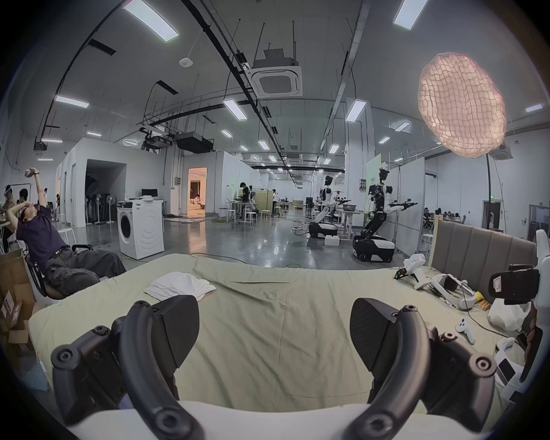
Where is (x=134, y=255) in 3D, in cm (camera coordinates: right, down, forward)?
(-197.9, 49.3, 179.8)

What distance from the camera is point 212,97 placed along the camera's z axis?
177.01 inches

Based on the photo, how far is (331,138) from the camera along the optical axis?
6.498m

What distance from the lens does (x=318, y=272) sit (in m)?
0.919

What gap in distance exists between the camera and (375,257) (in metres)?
2.297

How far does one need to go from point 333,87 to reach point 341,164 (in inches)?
136.07

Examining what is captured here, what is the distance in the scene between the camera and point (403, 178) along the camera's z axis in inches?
103.06

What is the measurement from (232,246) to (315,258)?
154.2 cm

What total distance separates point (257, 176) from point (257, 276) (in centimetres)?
693.3

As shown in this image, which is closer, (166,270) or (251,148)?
(166,270)

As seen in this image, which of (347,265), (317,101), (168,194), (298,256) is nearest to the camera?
(347,265)

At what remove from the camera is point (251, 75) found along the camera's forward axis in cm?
234.3

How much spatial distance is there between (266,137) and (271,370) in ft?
25.914

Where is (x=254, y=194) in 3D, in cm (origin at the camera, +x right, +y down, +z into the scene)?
(-87.9, -107.5, 698.4)

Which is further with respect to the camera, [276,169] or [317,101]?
[276,169]

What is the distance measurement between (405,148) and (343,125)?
331.1 centimetres

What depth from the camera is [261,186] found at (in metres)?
7.374

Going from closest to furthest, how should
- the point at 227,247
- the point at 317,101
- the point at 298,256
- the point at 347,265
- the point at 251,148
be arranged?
the point at 347,265 → the point at 298,256 → the point at 227,247 → the point at 317,101 → the point at 251,148

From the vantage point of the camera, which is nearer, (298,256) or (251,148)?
(298,256)

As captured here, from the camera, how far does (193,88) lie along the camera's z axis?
411.4 centimetres

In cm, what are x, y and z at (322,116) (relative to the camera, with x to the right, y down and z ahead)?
(189.5, -419.6, 585.4)

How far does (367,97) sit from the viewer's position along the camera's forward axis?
14.424 ft

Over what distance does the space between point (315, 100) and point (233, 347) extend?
23.117ft
